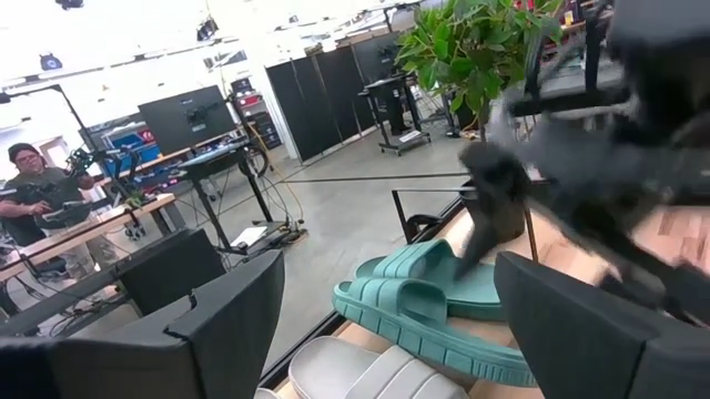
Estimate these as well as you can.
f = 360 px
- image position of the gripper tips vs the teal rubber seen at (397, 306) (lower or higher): higher
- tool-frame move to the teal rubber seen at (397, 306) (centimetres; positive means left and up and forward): [-2.9, -16.9, 21.2]
